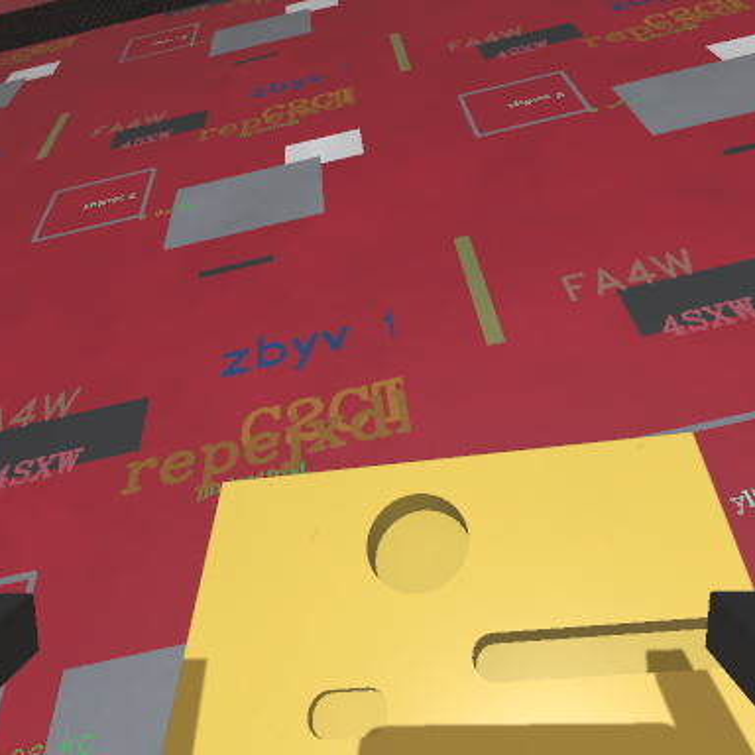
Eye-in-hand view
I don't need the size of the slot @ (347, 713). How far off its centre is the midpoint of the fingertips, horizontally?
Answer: approx. 21 millimeters
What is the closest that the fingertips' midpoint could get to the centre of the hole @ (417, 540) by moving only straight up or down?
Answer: approx. 38 millimeters
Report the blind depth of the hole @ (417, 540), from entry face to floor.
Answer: approx. 12 millimeters
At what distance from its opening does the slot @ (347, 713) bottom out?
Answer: approx. 4 millimeters
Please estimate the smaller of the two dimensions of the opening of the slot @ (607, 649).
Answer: approx. 11 millimeters
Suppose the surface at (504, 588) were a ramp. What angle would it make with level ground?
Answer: approx. 0 deg
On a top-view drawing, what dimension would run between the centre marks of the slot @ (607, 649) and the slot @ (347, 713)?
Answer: approx. 64 millimeters
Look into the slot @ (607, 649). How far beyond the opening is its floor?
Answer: approx. 11 millimeters
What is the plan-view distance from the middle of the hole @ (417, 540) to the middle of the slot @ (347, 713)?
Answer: approx. 45 millimeters
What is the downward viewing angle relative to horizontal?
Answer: approx. 49 deg
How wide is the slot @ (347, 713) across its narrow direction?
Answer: approx. 10 millimeters
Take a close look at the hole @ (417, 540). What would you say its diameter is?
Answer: approx. 29 millimeters
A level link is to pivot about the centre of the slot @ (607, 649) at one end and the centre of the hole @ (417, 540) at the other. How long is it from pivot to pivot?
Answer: approx. 55 millimeters
